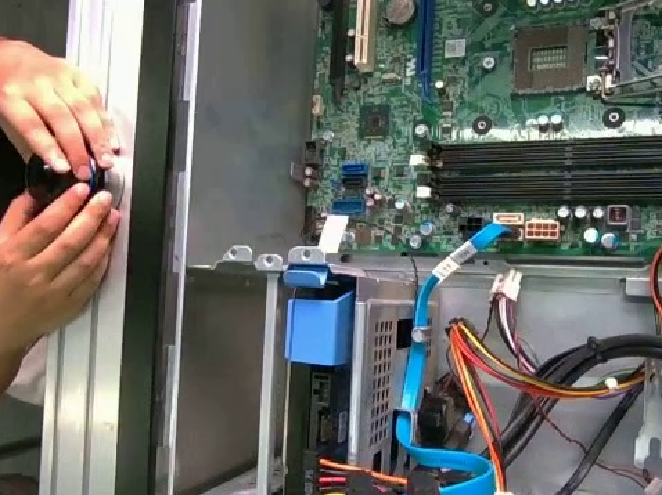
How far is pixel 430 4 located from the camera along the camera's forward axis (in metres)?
0.356

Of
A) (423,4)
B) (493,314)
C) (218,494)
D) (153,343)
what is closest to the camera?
(153,343)

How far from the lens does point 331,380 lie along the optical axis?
22.3 centimetres

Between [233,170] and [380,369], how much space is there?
0.146 metres

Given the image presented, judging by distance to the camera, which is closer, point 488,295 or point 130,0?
point 488,295

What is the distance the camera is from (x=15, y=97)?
435mm

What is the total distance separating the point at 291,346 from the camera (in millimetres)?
226

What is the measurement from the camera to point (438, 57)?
360 millimetres

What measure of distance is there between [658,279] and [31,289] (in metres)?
0.456

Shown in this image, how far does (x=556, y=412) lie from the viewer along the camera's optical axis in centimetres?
31.6

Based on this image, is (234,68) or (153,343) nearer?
(153,343)

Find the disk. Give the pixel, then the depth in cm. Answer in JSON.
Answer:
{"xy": [328, 422], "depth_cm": 22.2}

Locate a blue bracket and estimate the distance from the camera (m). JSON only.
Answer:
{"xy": [320, 331], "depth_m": 0.222}

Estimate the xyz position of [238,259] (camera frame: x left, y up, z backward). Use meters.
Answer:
(0.040, -0.005, -0.239)

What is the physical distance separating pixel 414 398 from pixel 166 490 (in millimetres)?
127

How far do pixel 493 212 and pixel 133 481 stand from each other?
0.244m

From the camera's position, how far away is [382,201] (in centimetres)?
36.5

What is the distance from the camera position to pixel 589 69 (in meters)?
0.318

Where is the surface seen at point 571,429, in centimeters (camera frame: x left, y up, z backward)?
(-14.3, -10.8, -31.2)
